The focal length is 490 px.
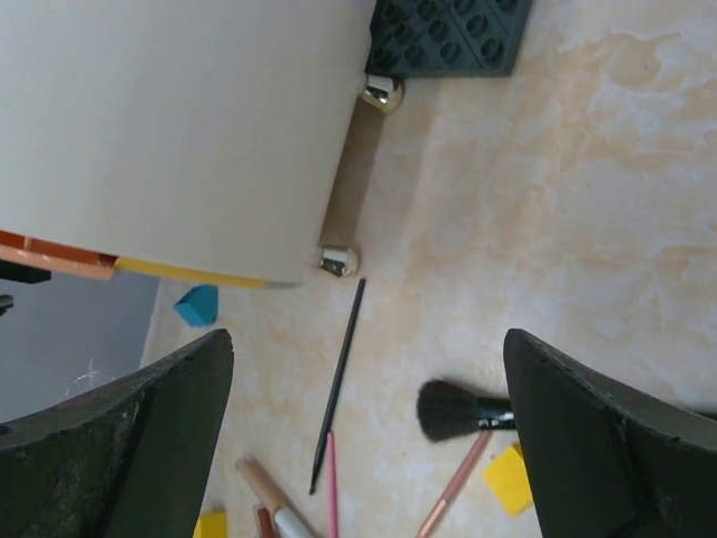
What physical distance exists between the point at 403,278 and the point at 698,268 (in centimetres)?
17.0

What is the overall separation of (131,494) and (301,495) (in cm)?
31.2

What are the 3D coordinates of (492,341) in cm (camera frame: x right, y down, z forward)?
(7.8, 4.2, 27.6)

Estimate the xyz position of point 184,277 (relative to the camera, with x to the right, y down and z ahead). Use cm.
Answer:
(-8.5, 0.4, 24.0)

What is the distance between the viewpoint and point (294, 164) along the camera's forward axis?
0.892 ft

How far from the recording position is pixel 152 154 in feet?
0.71

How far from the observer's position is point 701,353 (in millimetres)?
205

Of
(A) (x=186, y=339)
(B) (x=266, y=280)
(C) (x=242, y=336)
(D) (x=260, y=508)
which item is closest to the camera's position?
(B) (x=266, y=280)

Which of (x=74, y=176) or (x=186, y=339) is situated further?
(x=186, y=339)

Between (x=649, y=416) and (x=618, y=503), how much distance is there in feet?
0.05

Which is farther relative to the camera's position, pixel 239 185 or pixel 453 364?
pixel 453 364

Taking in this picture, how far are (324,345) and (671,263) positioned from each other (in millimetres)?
241

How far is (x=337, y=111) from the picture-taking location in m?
0.29

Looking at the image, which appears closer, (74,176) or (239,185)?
(74,176)

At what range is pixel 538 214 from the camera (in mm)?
267

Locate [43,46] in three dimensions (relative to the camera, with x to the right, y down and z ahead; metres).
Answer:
(-0.125, -0.089, 0.198)

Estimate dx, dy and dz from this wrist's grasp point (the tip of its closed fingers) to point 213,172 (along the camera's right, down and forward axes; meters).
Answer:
(-0.072, -0.067, 0.084)

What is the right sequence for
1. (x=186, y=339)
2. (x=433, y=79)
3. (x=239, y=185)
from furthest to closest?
(x=186, y=339)
(x=433, y=79)
(x=239, y=185)

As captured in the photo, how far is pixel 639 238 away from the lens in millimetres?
229

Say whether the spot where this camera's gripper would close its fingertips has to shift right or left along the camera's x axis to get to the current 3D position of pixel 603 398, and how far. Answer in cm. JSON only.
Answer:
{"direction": "right", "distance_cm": 4.4}

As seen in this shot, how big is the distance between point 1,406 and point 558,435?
0.65 meters

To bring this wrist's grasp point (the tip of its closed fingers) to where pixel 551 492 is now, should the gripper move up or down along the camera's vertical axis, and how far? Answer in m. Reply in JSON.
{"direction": "down", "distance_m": 0.030}

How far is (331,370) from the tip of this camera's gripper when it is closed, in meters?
0.23

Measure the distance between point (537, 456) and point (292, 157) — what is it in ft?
0.67

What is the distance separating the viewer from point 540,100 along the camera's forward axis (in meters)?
0.27

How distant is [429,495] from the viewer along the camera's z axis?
0.29 metres

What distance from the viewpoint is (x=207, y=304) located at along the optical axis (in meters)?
0.48
